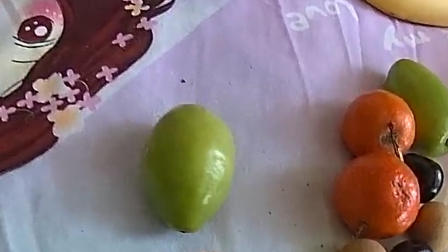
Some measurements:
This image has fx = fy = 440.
Q: I'm wondering whether the green fruit @ [190, 150] is less wide than 0.02 m.
(a) No (b) Yes
A: a
Q: Could you estimate how far the green fruit @ [190, 150] is from the camera?
(a) 0.178 m (b) 0.283 m (c) 0.451 m (d) 0.718 m
A: a
